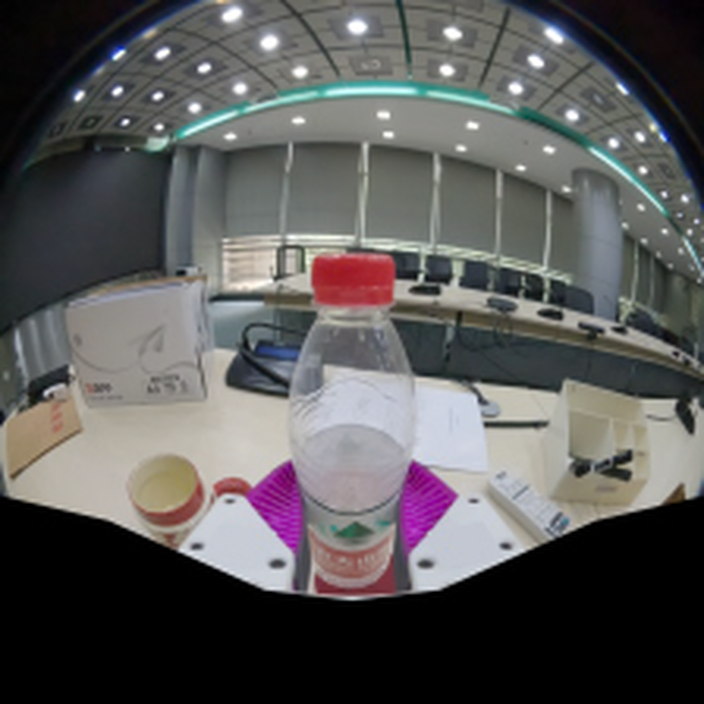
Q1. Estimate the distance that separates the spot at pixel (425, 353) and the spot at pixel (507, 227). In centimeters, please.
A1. The distance is about 401.4 cm.

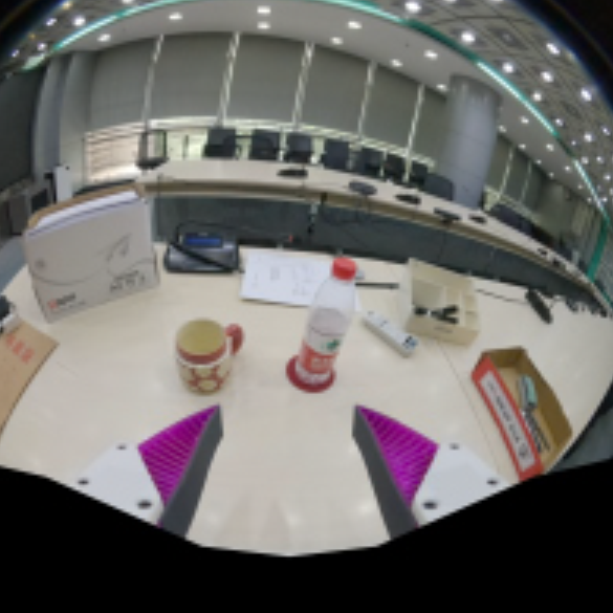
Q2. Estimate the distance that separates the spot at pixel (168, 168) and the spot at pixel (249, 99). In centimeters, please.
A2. The distance is about 315.7 cm.

